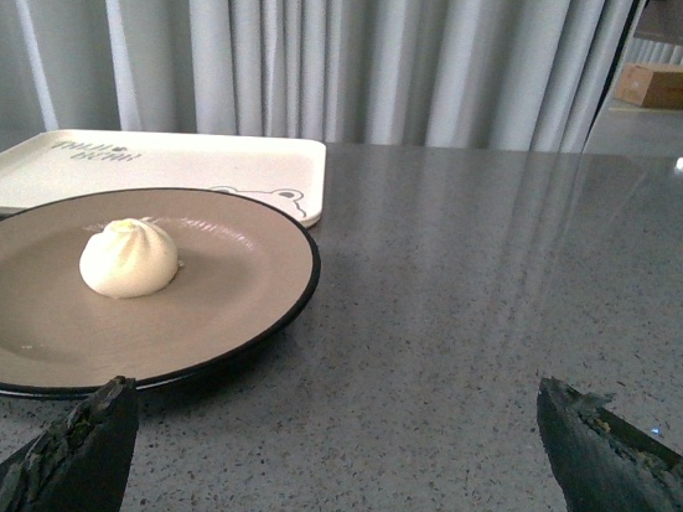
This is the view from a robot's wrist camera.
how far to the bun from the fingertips approx. 214 mm
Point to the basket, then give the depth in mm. basket not found
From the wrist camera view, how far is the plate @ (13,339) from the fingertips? approx. 219 mm
